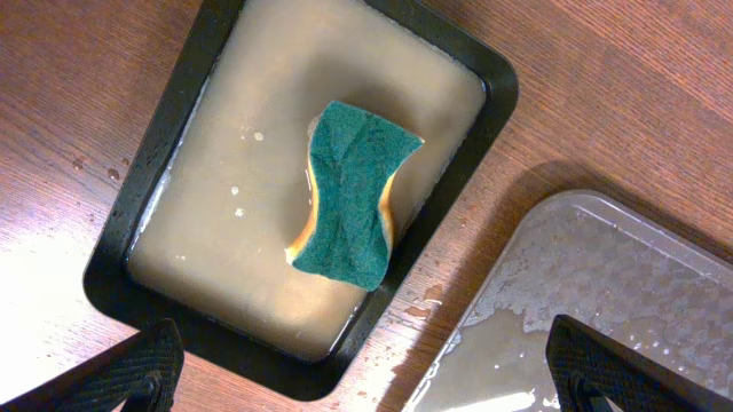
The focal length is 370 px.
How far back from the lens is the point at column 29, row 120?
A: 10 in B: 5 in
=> A
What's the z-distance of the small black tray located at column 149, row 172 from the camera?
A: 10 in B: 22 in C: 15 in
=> A
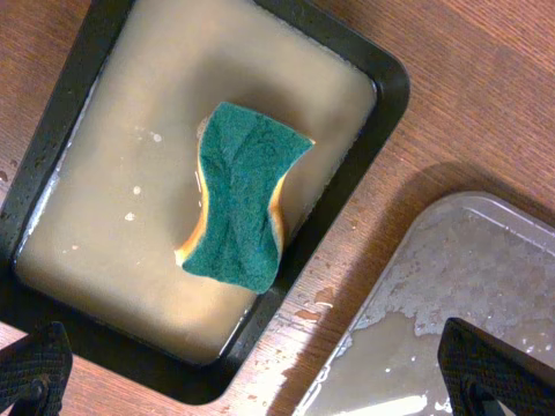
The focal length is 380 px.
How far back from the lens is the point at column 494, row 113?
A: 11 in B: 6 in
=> A
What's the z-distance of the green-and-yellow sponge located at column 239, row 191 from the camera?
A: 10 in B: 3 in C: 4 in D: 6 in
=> A
